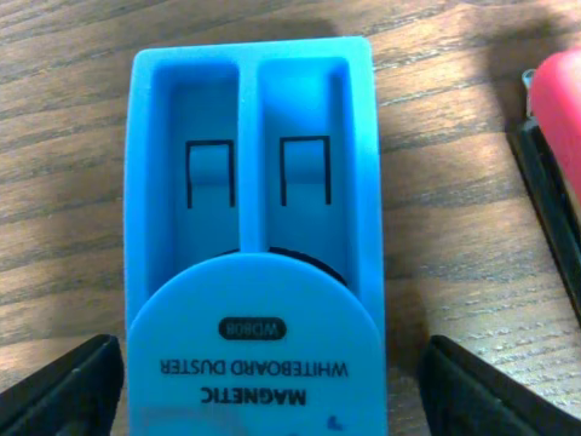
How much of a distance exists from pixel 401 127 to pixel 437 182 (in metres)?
0.016

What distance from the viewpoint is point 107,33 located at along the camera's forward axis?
0.346 feet

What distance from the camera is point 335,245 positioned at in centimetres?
8.5

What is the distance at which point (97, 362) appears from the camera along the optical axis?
3.17 inches

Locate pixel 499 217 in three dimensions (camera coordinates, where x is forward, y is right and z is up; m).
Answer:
(0.100, 0.051, 0.000)

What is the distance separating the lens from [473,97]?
101 millimetres

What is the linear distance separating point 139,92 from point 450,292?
8.7cm

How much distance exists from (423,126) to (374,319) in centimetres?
5.3

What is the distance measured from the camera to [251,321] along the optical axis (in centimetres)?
7.3

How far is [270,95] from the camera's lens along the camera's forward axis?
8.6 centimetres

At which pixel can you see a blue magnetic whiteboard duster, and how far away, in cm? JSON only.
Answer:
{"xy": [254, 230], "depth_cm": 7.7}

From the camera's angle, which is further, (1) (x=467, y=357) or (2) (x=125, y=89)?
(2) (x=125, y=89)

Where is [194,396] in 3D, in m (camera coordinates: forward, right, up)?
(0.073, -0.018, -0.034)

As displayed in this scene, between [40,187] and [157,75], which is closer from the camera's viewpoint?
[157,75]

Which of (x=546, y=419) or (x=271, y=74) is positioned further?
(x=271, y=74)

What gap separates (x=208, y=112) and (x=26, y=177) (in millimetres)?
59

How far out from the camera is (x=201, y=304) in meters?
0.074

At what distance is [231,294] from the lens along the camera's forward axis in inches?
2.89
